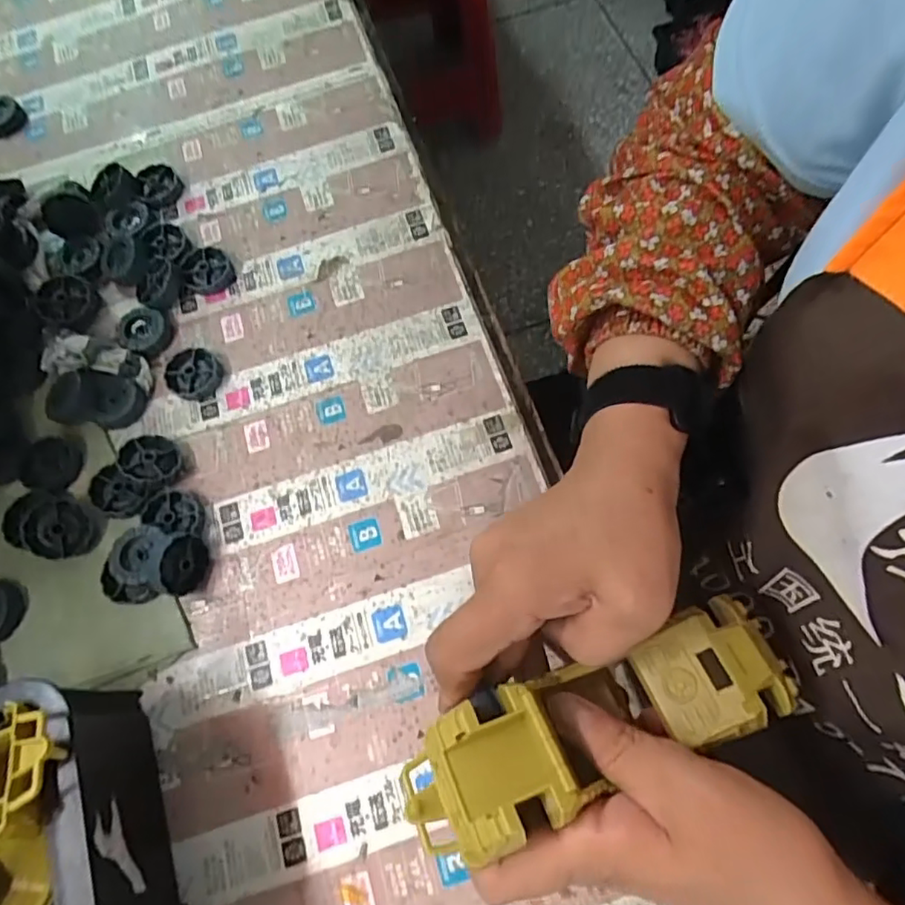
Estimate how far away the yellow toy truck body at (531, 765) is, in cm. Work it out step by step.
Opposite edges: (406, 818), (766, 641)
Real size ≈ 17.3 cm
Apparent size = sqrt((766 - 406)^2 + (818 - 641)^2) = 401 px
Focal length ≈ 590 px
Distance from the camera = focal length * real size / apparent size = 590 * 17.3 / 401 = 25.5 cm
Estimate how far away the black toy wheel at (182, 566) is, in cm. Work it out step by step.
Opposite edges: (186, 534), (186, 595)
Real size ≈ 3.8 cm
Apparent size = 595 - 534 = 61 px
Distance from the camera = focal length * real size / apparent size = 590 * 3.8 / 61 = 36.8 cm
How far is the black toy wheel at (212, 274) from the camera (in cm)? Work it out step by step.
Opposite edges: (181, 271), (236, 271)
Real size ≈ 4.3 cm
Apparent size = 236 - 181 = 55 px
Distance from the camera = focal length * real size / apparent size = 590 * 4.3 / 55 = 46.1 cm
